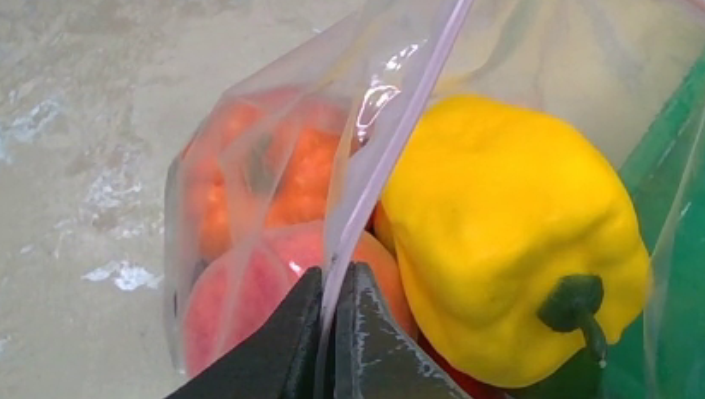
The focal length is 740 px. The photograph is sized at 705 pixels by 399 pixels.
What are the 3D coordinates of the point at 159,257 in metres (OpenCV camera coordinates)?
(-0.104, 0.031, 0.406)

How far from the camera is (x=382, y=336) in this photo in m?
0.103

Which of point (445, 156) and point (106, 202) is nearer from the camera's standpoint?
point (445, 156)

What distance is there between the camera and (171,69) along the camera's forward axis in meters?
0.439

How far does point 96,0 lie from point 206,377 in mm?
415

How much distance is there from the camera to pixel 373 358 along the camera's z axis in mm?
95

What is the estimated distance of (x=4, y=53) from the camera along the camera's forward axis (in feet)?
1.449

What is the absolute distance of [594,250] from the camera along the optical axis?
0.206 m

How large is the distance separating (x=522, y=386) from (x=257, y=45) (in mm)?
280

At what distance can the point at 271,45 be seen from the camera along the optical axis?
0.444m

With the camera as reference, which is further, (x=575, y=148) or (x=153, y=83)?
(x=153, y=83)

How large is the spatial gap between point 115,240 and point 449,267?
0.262m

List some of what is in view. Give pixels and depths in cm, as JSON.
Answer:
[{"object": "yellow toy pepper", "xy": [510, 223], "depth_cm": 19.7}]

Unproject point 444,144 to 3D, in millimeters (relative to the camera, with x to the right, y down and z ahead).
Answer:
(27, -16, 216)

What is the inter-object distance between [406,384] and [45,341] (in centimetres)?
35.3

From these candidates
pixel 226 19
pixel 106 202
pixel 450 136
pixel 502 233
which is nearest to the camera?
pixel 502 233

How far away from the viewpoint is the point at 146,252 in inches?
16.02

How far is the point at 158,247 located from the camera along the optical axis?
1.337 feet
